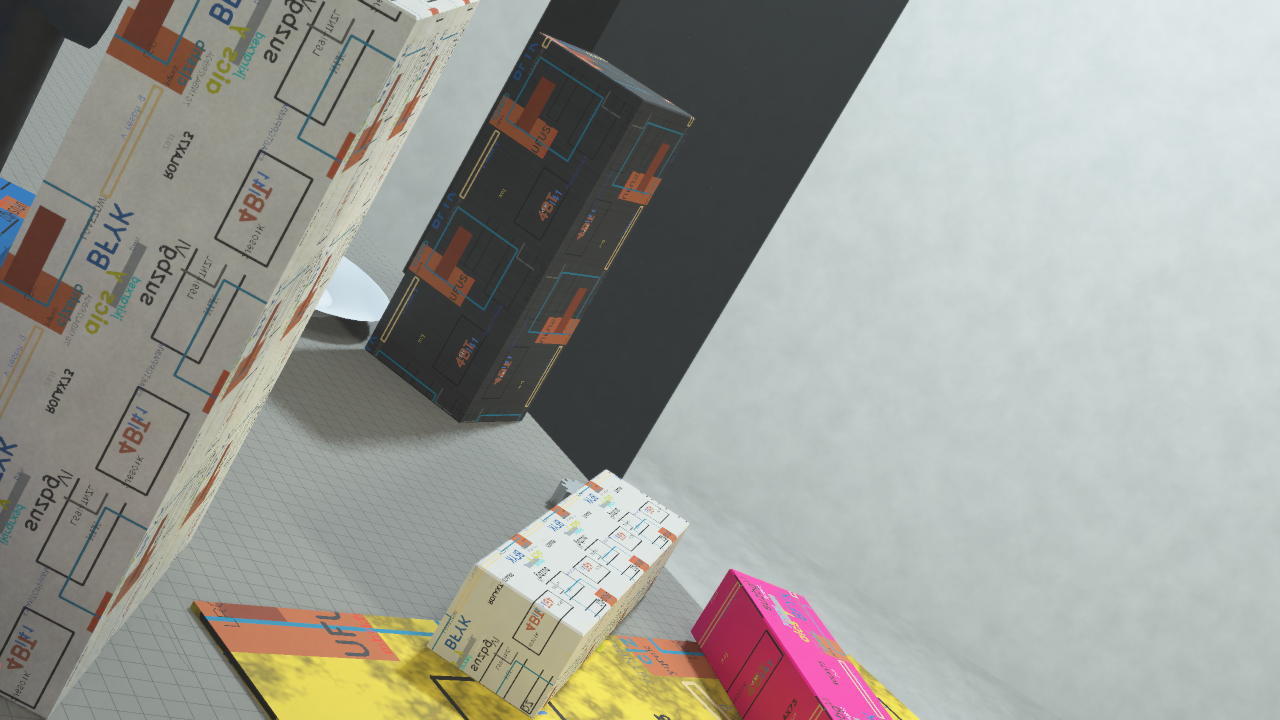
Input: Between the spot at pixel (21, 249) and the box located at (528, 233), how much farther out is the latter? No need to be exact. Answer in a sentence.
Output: The difference in camera distance, the box located at (528, 233) minus the spot at pixel (21, 249), is 44 cm.
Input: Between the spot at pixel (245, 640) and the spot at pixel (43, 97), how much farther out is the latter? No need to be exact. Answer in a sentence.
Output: The difference in camera distance, the spot at pixel (43, 97) minus the spot at pixel (245, 640), is 46 cm.
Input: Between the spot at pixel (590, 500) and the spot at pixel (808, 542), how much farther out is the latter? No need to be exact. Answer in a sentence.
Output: The difference in camera distance, the spot at pixel (808, 542) minus the spot at pixel (590, 500), is 255 cm.
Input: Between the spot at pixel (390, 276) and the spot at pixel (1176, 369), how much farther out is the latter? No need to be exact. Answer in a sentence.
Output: The difference in camera distance, the spot at pixel (1176, 369) minus the spot at pixel (390, 276), is 204 cm.
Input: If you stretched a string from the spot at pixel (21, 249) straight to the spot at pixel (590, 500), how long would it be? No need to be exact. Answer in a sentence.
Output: From the spot at pixel (21, 249) to the spot at pixel (590, 500) it is 36 cm.
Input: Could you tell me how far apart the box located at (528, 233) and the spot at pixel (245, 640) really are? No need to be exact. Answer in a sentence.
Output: The actual distance between the box located at (528, 233) and the spot at pixel (245, 640) is close to 36 cm.
